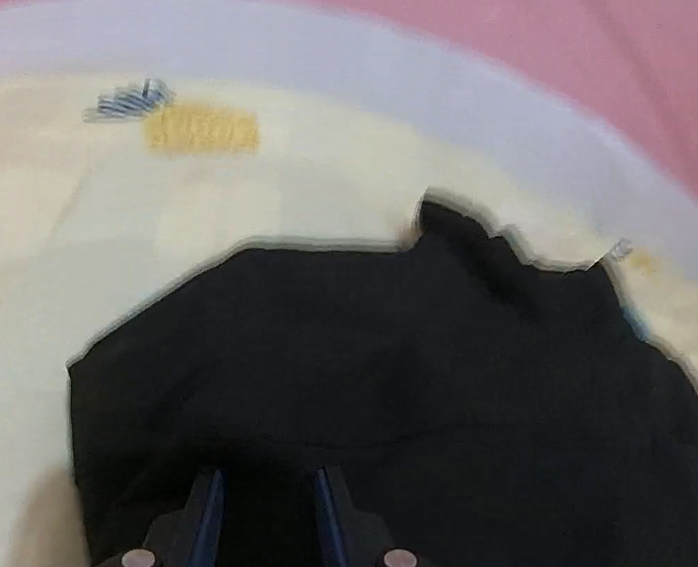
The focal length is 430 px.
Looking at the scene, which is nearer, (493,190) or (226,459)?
(226,459)

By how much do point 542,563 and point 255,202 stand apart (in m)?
0.290

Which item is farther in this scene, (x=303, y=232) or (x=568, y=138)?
(x=568, y=138)

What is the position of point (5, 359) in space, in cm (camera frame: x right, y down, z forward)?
(-15.9, 2.9, 15.1)

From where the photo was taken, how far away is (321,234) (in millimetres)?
313

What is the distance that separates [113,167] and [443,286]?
26.1 centimetres

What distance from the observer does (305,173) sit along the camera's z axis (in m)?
0.376

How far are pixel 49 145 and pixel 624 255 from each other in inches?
30.30

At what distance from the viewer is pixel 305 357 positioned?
0.497ft

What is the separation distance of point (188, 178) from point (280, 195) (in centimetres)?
7.4

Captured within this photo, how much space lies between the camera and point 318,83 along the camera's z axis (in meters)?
0.495

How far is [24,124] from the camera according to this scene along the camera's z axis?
1.033ft

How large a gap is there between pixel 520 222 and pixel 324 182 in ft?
0.819

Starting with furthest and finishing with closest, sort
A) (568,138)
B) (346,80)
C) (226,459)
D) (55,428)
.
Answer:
(568,138), (346,80), (55,428), (226,459)

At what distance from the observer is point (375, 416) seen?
0.461 ft

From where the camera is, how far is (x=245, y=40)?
44.6 cm

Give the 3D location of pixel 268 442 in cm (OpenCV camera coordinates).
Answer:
(-2.3, 4.6, 11.7)

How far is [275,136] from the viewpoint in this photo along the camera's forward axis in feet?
1.359

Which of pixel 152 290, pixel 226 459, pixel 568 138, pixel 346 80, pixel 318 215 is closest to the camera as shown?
pixel 226 459

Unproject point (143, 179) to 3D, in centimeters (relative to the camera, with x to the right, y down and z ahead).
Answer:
(-15.2, -8.6, 29.7)

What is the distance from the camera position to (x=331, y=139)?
1.456ft

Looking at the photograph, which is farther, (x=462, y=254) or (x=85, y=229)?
(x=462, y=254)

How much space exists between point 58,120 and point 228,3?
0.776ft
